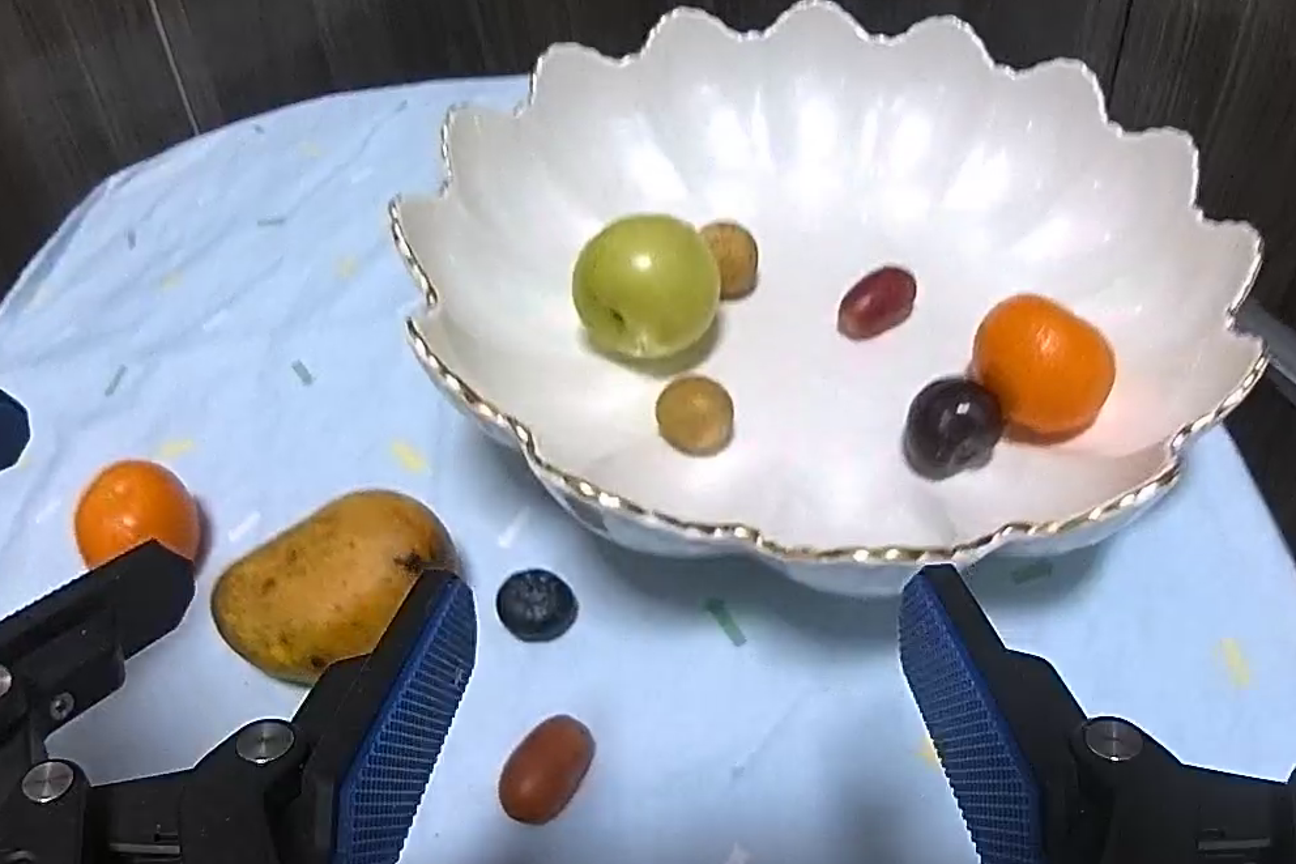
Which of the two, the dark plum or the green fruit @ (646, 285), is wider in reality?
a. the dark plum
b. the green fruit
b
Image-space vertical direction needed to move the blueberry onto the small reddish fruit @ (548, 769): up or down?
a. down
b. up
a
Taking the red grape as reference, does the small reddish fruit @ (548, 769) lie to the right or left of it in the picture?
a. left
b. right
a
